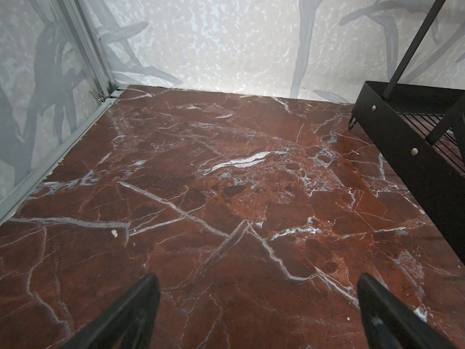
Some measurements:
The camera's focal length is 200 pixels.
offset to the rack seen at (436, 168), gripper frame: Right 6.9 in; up 0.2 in; forward 4.4 in
